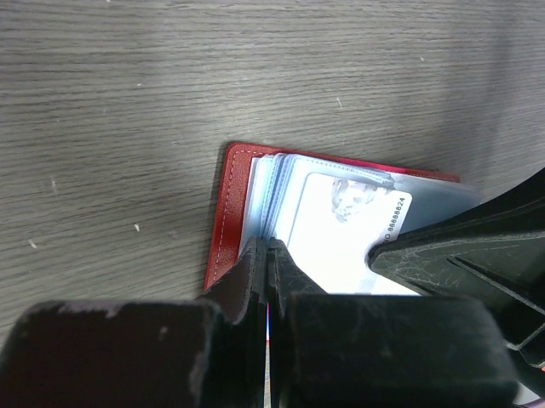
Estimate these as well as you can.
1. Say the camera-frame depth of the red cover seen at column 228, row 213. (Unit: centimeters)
I'd estimate 14.6 cm.
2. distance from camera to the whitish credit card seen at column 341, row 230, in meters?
Around 0.160 m.
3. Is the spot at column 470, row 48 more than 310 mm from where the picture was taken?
No.
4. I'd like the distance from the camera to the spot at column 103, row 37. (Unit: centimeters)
I'd say 10.5 cm.
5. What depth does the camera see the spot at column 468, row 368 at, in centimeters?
3.0 cm, roughly.
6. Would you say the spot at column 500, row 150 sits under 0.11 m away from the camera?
No.
